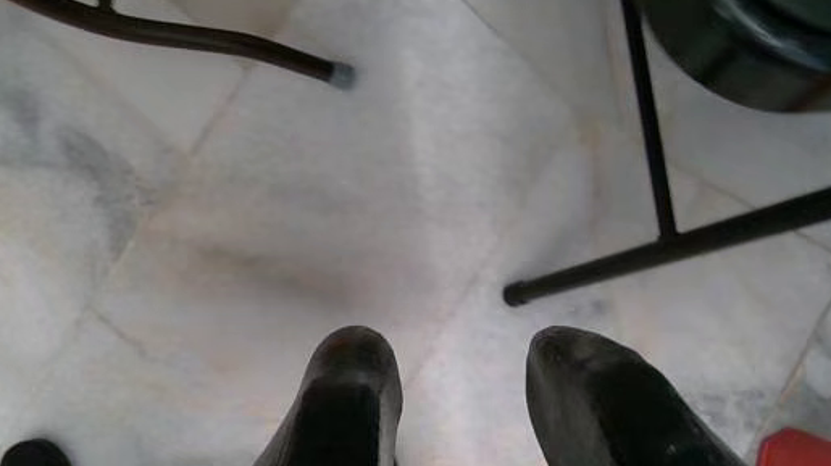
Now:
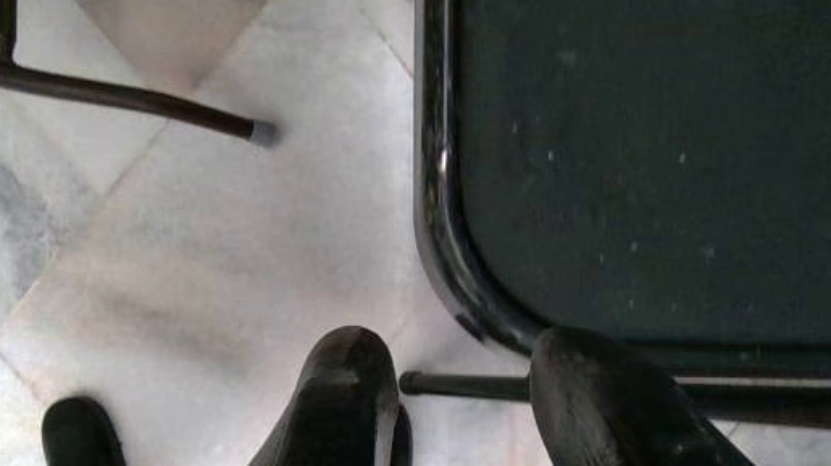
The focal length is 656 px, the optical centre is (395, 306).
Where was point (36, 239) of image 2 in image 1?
[126, 202]
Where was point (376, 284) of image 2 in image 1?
[466, 207]
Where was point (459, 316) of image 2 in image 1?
[704, 52]
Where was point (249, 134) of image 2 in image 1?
[329, 76]
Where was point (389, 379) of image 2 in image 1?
on the gripper
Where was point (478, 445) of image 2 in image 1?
hidden
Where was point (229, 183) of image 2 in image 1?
[311, 127]
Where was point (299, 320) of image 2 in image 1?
[395, 249]
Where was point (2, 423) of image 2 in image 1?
[110, 384]
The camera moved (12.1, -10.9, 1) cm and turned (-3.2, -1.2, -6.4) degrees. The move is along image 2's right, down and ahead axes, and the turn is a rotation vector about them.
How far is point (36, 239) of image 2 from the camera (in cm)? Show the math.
Match in image 1: (126, 202)
Lens distortion: small
With the camera's turn undone = (126, 202) rotated by (3.2, 1.2, 6.4) degrees = (154, 136)
Parallax in x = 154 − 36 = 118 px
Pixels from centre = 154 − 395 = -241 px
Depth = (focal length × move right − pixels from centre × move ahead) / parallax = (656 × 12.1 − (-241) × 1) / 118 = (7937.6 − (-241)) / 118 = 8178.6 / 118 = 69.3 cm
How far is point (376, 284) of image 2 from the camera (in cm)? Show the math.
Match in image 1: (466, 207)
Lens distortion: small
With the camera's turn undone = (466, 207) rotated by (3.2, 1.2, 6.4) degrees = (493, 178)
Parallax in x = 493 − 376 = 117 px
Pixels from centre = 493 − 395 = 98 px
Depth = (focal length × move right − pixels from centre × move ahead) / parallax = (656 × 12.1 − 98 × 1) / 117 = (7937.6 − 98) / 117 = 7839.6 / 117 = 67.0 cm
